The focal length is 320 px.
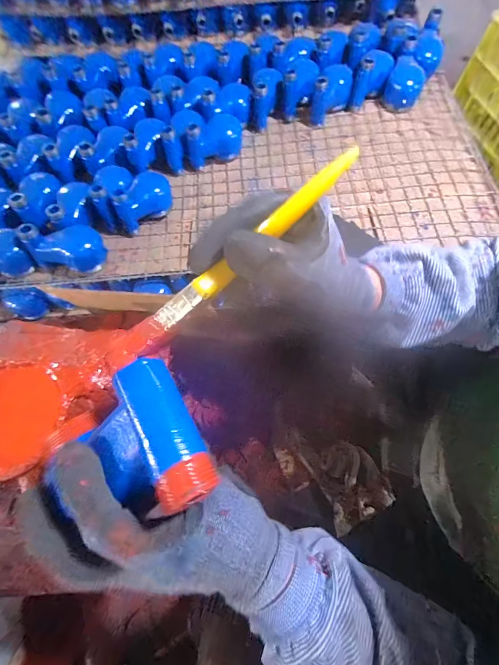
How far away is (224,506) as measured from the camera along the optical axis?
20.0 centimetres

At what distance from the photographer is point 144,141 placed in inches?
28.37

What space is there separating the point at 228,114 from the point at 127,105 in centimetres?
22.9

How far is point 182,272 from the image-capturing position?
645 mm

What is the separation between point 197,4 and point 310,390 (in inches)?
39.03

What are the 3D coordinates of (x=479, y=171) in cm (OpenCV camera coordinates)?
(50.3, -35.0, 70.0)

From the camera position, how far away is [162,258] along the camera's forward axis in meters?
0.66

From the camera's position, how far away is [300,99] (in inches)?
30.55

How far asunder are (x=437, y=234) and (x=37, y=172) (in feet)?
2.72

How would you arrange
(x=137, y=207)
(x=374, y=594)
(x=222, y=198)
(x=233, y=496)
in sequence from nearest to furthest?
(x=233, y=496) < (x=374, y=594) < (x=137, y=207) < (x=222, y=198)

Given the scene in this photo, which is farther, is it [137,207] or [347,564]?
[137,207]

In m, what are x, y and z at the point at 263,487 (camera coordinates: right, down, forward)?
(0.029, 0.328, 0.671)

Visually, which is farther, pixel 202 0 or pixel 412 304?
pixel 202 0

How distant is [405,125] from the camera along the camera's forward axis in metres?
0.77

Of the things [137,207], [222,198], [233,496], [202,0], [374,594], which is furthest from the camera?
[202,0]

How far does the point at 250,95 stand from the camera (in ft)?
2.49

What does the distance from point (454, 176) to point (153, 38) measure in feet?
2.82

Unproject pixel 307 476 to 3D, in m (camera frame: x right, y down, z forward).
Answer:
(0.126, 0.312, 0.686)

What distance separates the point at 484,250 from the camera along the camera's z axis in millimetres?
292

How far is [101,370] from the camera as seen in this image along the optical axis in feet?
1.42

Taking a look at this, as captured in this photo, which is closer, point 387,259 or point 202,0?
point 387,259

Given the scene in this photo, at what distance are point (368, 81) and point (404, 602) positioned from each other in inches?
37.79

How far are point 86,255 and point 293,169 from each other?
0.49 meters
